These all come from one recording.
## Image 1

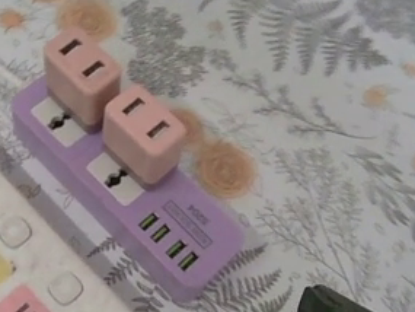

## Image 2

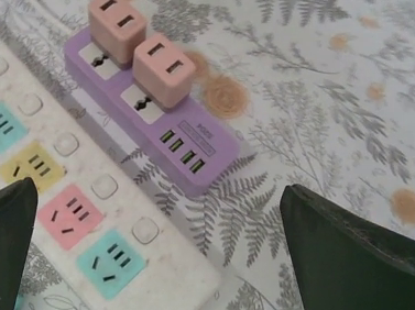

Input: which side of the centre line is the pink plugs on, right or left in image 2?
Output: left
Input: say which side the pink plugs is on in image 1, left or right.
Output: left
